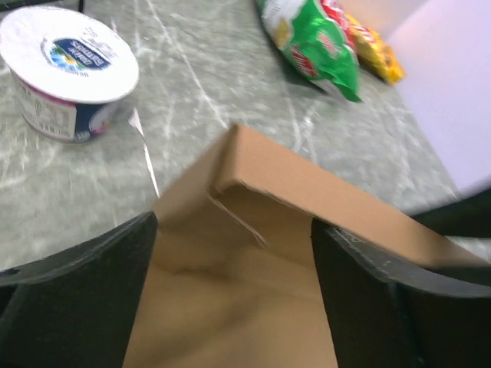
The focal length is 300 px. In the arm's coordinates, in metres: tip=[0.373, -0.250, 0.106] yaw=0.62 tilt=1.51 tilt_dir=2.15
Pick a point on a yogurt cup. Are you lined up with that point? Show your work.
Yogurt cup: at (68, 68)
Spot straight below the gripper: (232, 221)
Offset right in the image ~ -0.099 m
Offset up in the image ~ 0.080 m
Image right, in the arm's axes = (cos(yaw), sin(yaw)) = (cos(0.62), sin(0.62)) = (0.814, 0.581)
Image up, in the arm's axes = (-sin(yaw), cos(yaw)) = (-0.581, 0.814)
Move = offset right * image right + offset up * image up = -0.099 * (0.814, 0.581) + 0.080 * (-0.581, 0.814) = (-0.127, 0.008) m
Target = tip + move = (0.373, -0.250) + (-0.127, 0.008) = (0.246, -0.242) m
Distance to move = sqrt((-0.127)**2 + 0.008**2) = 0.127 m
Lined up (within 0.02 m)? 0.127 >= 0.02, so no
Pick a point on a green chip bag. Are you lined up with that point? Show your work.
Green chip bag: at (314, 42)
Spot straight below the gripper: (232, 221)
Offset right in the image ~ 0.094 m
Offset up in the image ~ 0.254 m
Image right, in the arm's axes = (cos(yaw), sin(yaw)) = (cos(0.62), sin(0.62)) = (0.814, 0.581)
Image up, in the arm's axes = (-sin(yaw), cos(yaw)) = (-0.581, 0.814)
Move = offset right * image right + offset up * image up = 0.094 * (0.814, 0.581) + 0.254 * (-0.581, 0.814) = (-0.071, 0.261) m
Target = tip + move = (0.373, -0.250) + (-0.071, 0.261) = (0.302, 0.011) m
Distance to move = sqrt((-0.071)**2 + 0.261**2) = 0.270 m
Lined up (within 0.02 m)? 0.270 >= 0.02, so no
